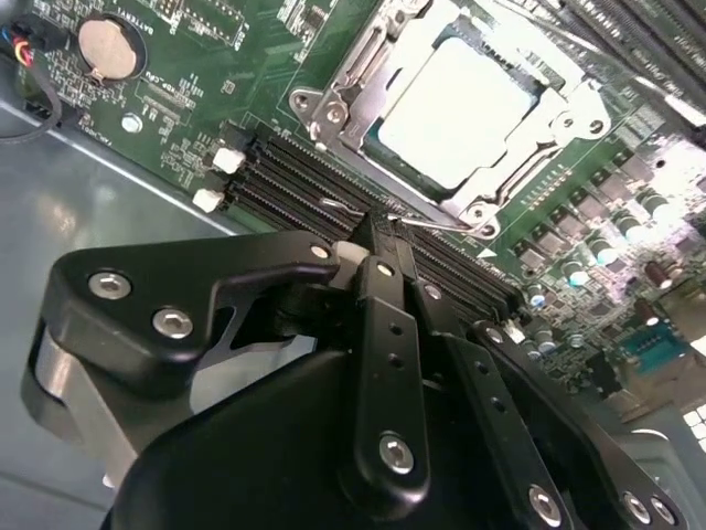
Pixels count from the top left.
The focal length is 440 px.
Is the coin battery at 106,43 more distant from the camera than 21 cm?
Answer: No
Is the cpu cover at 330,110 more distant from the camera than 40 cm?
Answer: No
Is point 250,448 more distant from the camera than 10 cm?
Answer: No
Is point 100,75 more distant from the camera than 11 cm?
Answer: Yes
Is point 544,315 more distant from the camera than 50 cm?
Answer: No
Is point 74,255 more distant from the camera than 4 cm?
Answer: Yes
